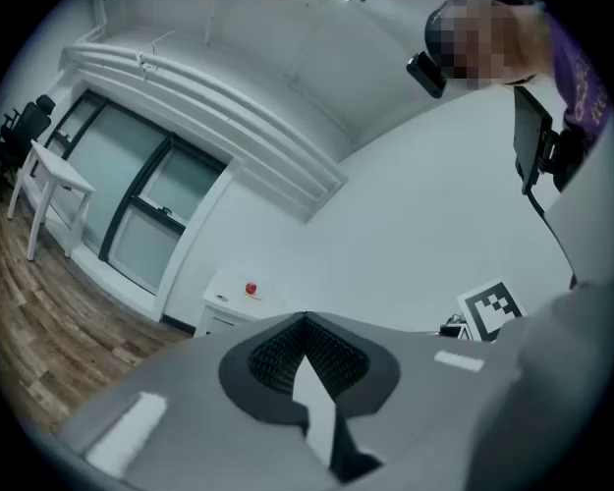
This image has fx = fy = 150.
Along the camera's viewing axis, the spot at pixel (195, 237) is 115.2 centimeters out.
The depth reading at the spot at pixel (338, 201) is 129.8 centimeters.
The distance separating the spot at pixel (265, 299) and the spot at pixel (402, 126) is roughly 189.4 centimeters.
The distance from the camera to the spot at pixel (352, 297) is 72.1 centimeters.
